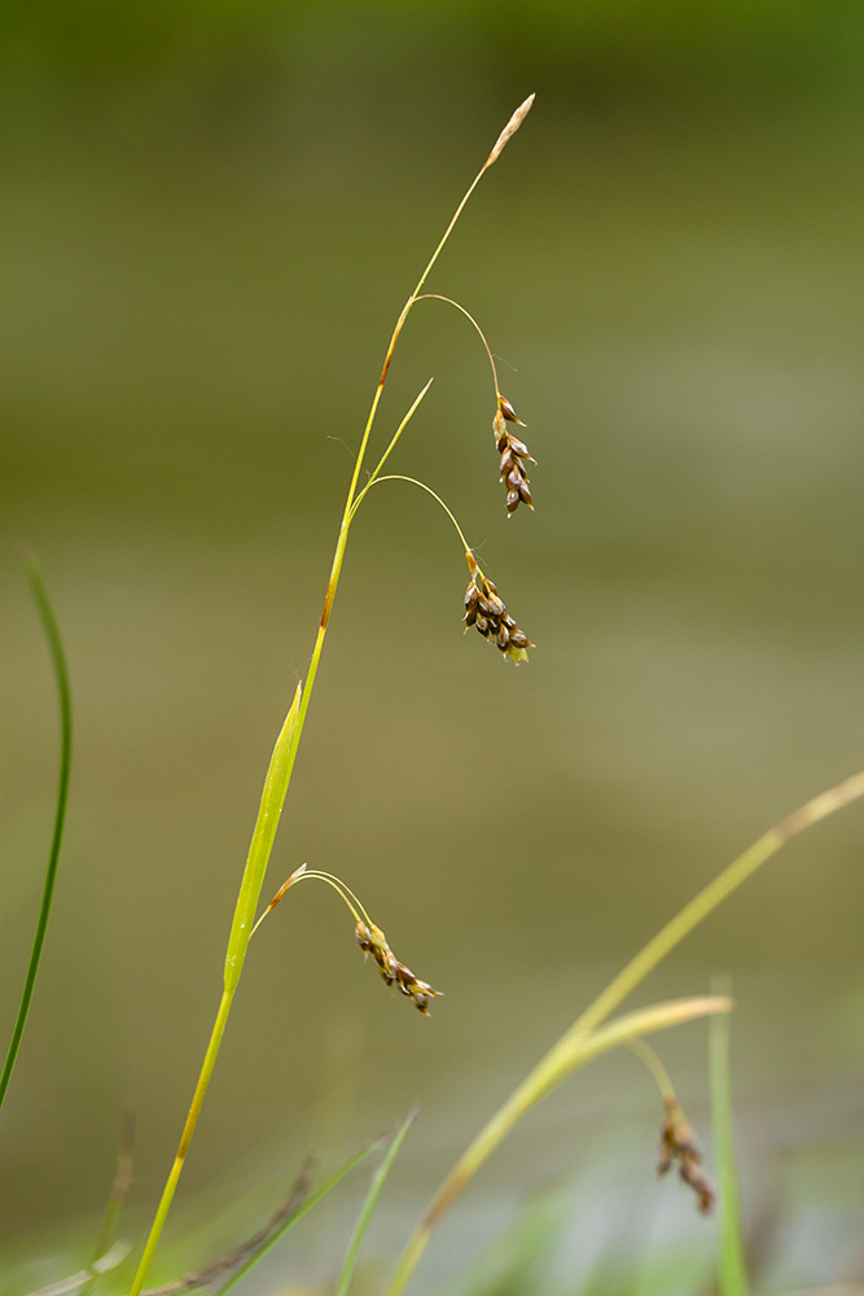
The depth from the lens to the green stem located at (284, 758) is 18.5 cm.
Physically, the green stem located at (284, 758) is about 12.8 cm in length.
